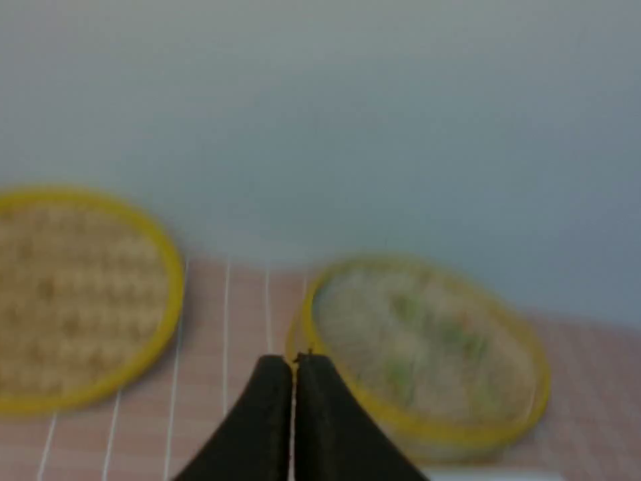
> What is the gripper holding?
The gripper doesn't appear to be holding anything.
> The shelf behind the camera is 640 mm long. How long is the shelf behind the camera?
The shelf behind the camera is 640 mm long.
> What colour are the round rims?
Yellow
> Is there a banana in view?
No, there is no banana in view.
> Depth-wise, the point at (404, 239) or the point at (109, 40): which comes first?
The point at (109, 40)
